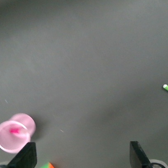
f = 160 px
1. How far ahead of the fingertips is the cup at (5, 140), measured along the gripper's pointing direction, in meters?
Estimated 0.293m.
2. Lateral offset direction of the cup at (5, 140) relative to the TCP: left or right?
Should be left.
